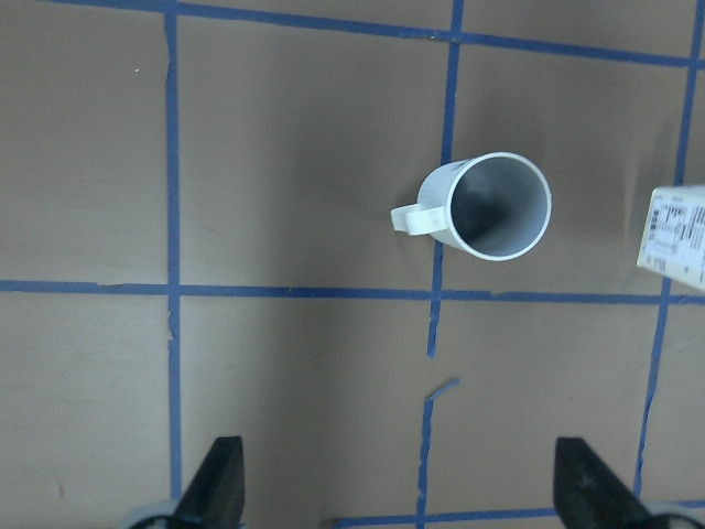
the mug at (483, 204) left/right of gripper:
right
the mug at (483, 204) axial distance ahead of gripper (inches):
12.9
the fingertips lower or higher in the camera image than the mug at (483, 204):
lower
